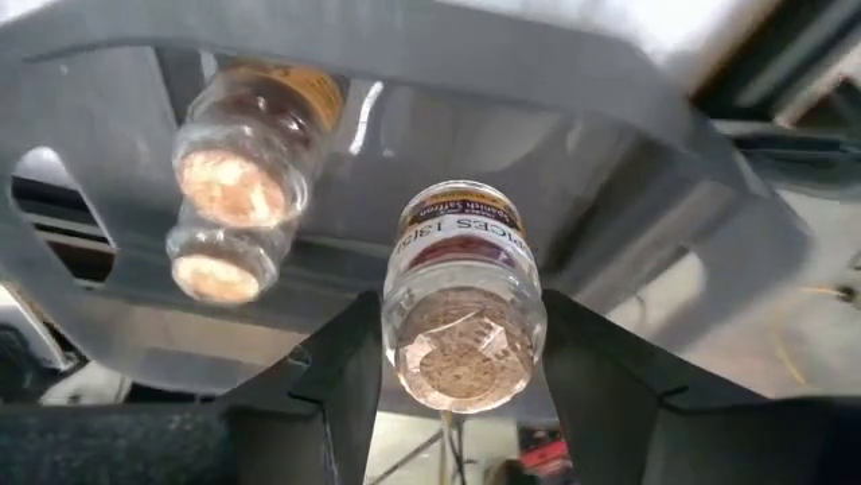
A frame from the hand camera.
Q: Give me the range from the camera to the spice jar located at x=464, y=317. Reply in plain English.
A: Measured from the camera, the spice jar located at x=464, y=317 is 9 cm away.
